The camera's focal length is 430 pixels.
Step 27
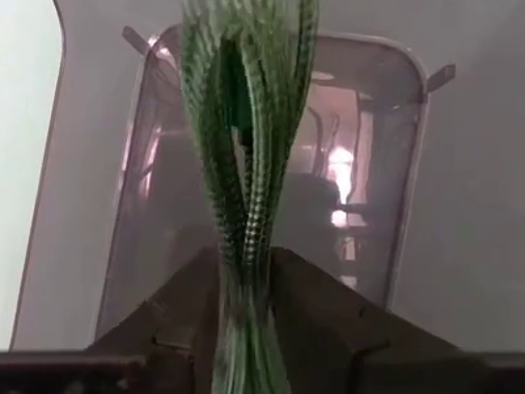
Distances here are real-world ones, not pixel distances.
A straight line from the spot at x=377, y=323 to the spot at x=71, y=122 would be 174 millimetres long.
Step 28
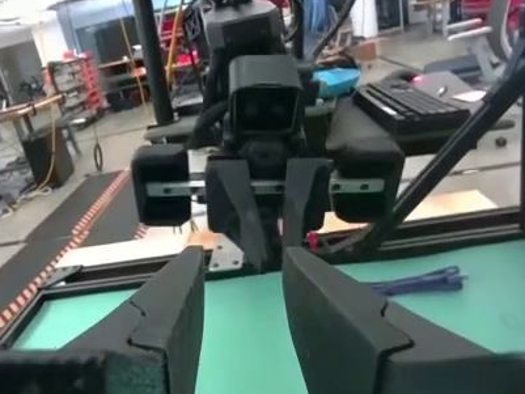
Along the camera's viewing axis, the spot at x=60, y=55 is 4823 millimetres out.
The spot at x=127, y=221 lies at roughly 3077 millimetres from the camera.
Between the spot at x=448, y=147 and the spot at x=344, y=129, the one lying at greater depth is the spot at x=344, y=129.
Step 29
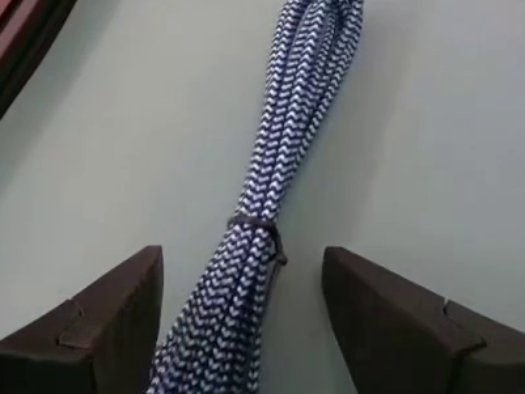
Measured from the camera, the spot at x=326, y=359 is 109 millimetres away.
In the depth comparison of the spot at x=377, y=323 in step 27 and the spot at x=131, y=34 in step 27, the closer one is the spot at x=377, y=323 in step 27.
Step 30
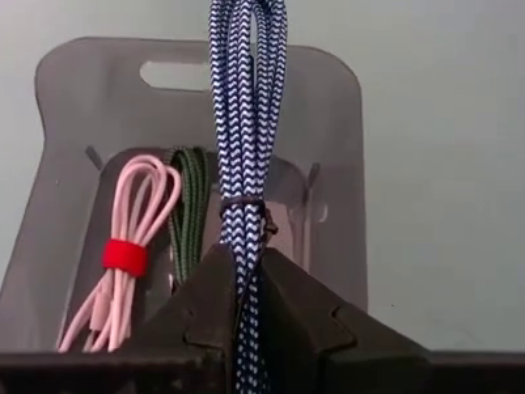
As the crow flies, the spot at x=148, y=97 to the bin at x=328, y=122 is 99 millimetres.
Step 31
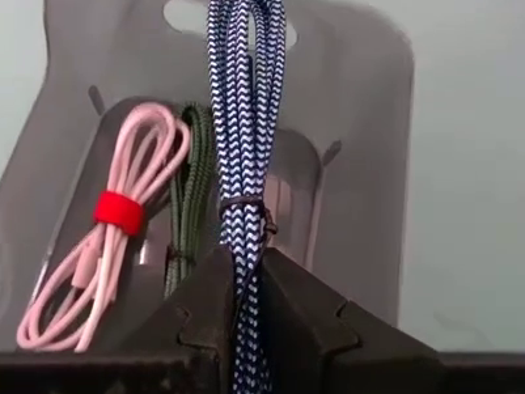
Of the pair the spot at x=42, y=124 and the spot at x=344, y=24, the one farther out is the spot at x=42, y=124.
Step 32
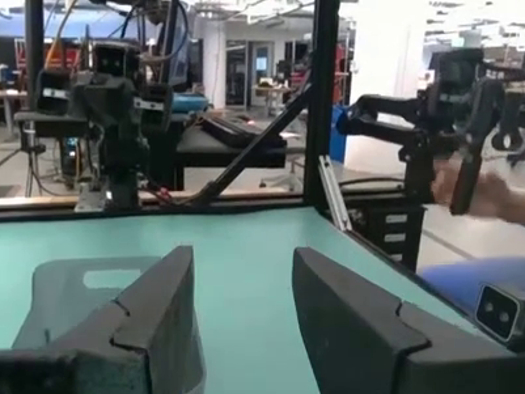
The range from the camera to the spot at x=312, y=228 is 664 millimetres.
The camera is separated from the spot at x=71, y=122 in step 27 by 192 millimetres.
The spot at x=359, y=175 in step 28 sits 305 millimetres from the camera.
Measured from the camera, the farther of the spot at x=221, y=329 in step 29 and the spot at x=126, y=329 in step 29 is the spot at x=221, y=329 in step 29.
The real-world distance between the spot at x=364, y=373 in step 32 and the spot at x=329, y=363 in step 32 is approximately 14 millimetres.
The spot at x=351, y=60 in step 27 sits 187 millimetres from the camera.
